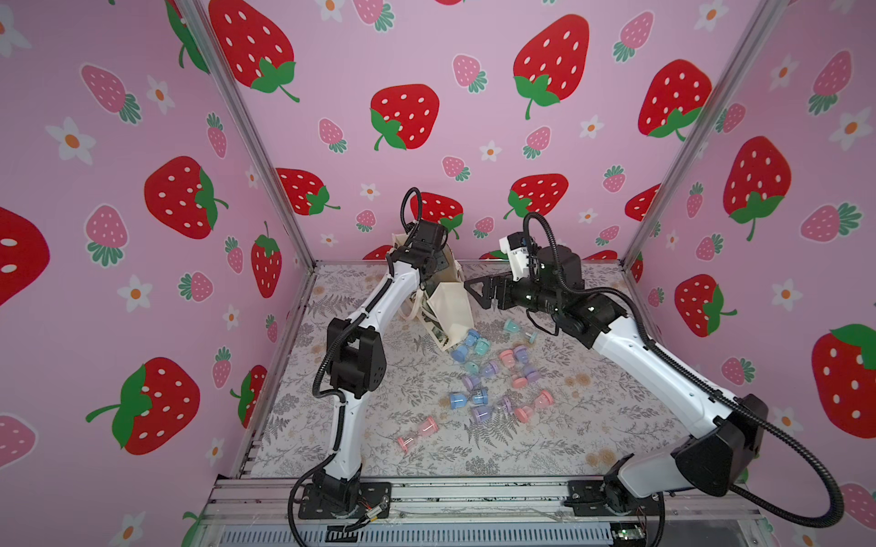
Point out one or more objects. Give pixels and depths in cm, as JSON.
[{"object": "teal hourglass", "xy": [532, 338], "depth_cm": 99.6}, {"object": "blue hourglass near bag", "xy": [472, 336], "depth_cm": 101.0}, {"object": "lilac hourglass", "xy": [481, 414], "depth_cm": 84.7}]
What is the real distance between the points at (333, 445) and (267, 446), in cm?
32.8
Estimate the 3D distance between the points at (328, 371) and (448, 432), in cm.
39.6
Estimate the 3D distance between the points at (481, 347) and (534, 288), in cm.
40.3
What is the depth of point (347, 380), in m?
0.595
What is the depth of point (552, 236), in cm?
51.7
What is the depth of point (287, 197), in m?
1.052
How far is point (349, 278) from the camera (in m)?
1.192
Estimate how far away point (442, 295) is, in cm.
88.0
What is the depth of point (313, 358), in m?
0.990
